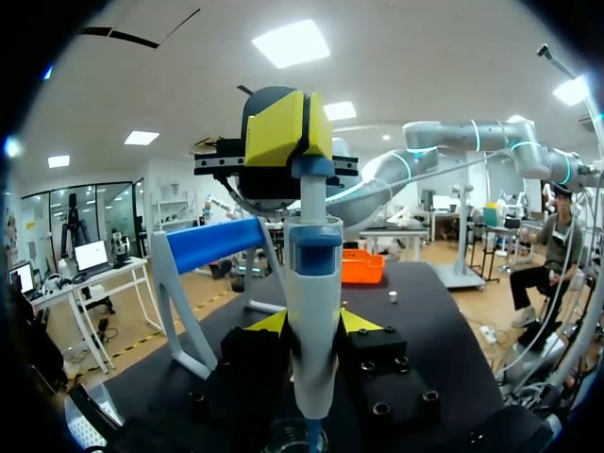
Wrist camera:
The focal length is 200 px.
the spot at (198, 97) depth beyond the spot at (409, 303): 1.32 m
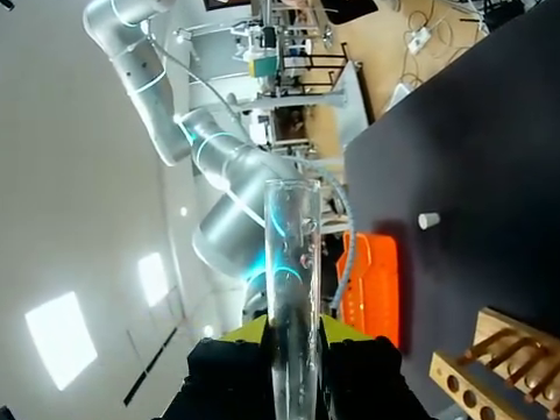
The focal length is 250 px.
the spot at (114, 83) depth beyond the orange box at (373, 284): 1.82 m
